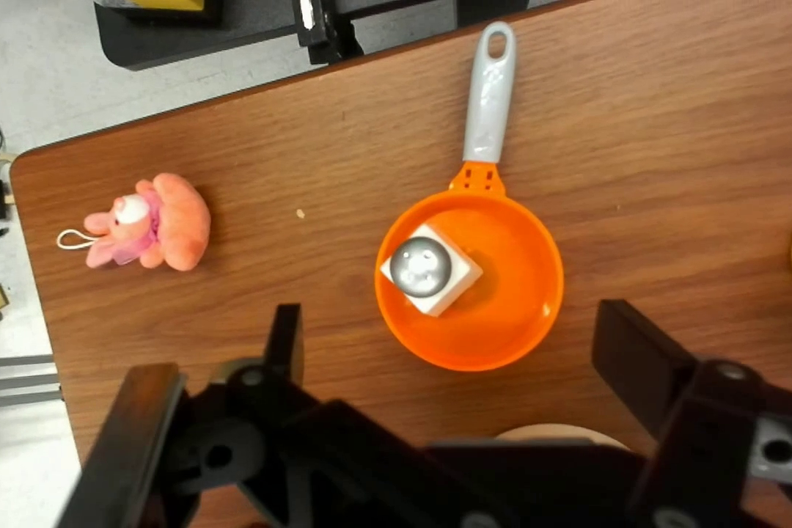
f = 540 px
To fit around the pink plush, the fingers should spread 5 cm.
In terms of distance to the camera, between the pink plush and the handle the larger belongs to the pink plush.
